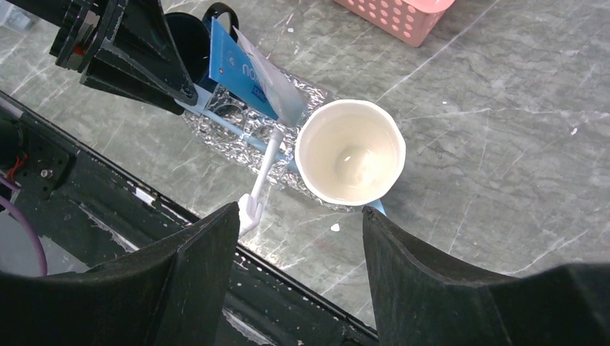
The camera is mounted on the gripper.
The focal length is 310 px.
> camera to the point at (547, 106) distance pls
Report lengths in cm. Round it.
32 cm
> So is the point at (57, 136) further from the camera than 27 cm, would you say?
yes
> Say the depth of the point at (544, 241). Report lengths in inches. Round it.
12 in
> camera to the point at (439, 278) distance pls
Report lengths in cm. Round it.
6 cm
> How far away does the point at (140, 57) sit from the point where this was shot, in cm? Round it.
24 cm
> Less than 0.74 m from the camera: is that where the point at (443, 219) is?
yes
